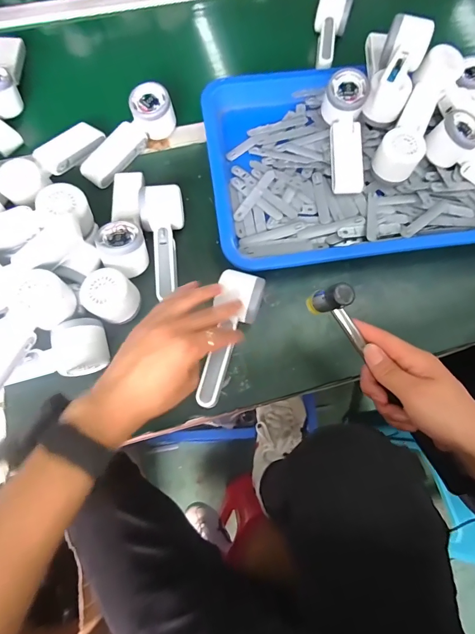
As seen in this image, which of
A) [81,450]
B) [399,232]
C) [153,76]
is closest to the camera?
[81,450]

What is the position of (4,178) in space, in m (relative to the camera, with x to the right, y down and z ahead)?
(-0.315, -0.188, 0.484)

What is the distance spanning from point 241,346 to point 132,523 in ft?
1.09

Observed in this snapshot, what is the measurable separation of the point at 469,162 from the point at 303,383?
0.39m

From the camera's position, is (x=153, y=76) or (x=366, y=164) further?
(x=153, y=76)

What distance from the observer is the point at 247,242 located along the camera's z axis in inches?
19.66

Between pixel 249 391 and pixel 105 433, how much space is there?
18.6 cm

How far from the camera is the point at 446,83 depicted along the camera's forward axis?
1.756 ft

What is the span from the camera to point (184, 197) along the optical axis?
53.1 centimetres

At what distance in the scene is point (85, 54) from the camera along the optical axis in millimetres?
780

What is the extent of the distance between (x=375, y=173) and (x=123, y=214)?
364 mm

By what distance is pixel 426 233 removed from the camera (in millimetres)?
496

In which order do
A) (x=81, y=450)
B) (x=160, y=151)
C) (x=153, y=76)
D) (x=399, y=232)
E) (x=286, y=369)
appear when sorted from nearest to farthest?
1. (x=81, y=450)
2. (x=286, y=369)
3. (x=399, y=232)
4. (x=160, y=151)
5. (x=153, y=76)

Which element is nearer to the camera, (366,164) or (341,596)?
(341,596)

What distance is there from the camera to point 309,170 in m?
0.54

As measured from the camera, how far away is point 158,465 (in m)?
1.13

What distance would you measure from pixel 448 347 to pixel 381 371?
18.3 cm

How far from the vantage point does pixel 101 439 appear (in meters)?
0.30

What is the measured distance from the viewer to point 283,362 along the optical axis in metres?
0.45

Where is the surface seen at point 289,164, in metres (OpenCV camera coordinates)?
(0.079, -0.230, 0.541)

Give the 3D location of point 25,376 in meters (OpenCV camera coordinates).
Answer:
(-0.238, 0.067, 0.403)

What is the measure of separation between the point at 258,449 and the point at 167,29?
0.99 metres

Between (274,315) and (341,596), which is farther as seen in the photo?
(274,315)
